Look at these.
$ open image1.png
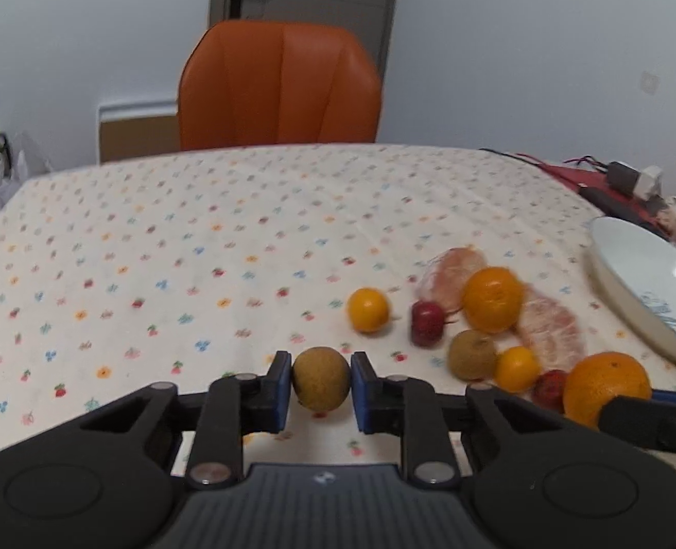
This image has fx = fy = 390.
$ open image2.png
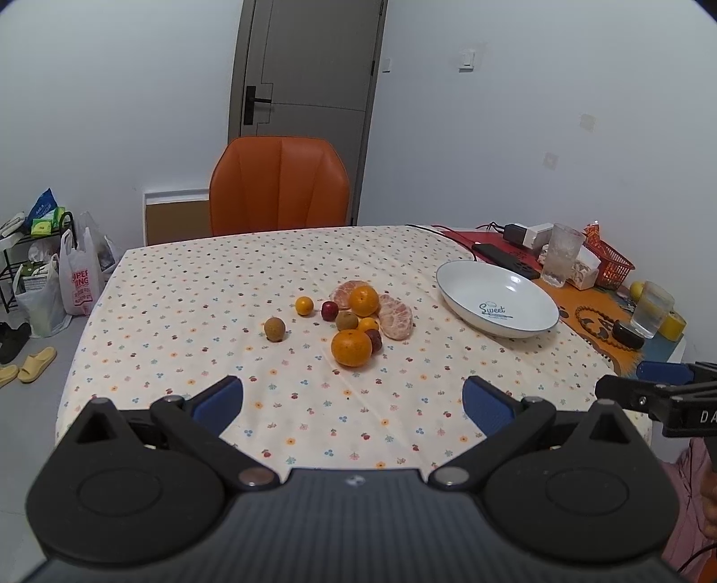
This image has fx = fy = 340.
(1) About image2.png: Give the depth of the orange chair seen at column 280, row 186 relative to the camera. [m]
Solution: 1.096 m
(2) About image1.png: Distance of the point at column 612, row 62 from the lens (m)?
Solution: 0.696 m
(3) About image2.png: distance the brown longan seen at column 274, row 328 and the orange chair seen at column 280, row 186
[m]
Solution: 0.860 m
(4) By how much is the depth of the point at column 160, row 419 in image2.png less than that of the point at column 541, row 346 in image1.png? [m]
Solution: 0.126 m
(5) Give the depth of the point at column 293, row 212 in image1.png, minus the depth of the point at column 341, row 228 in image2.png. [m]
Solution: -0.413 m
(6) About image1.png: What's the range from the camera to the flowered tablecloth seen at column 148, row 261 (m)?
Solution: 0.233 m
